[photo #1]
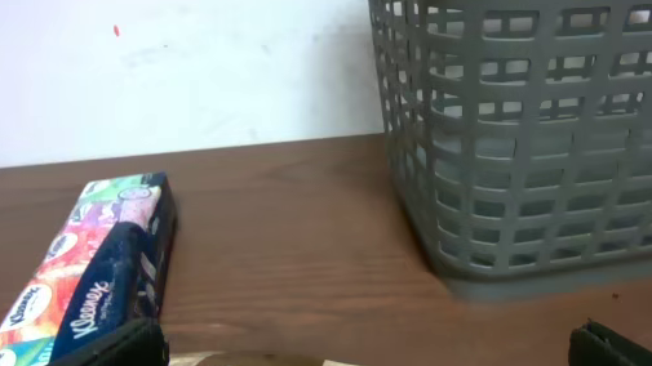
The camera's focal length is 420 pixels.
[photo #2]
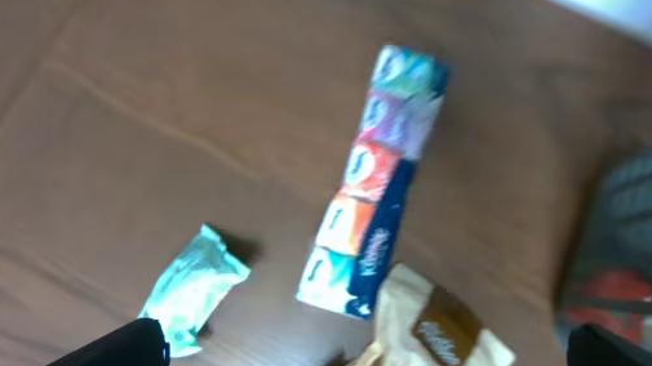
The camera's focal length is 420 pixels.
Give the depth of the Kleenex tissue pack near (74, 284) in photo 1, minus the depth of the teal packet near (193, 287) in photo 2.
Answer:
-11.1 centimetres
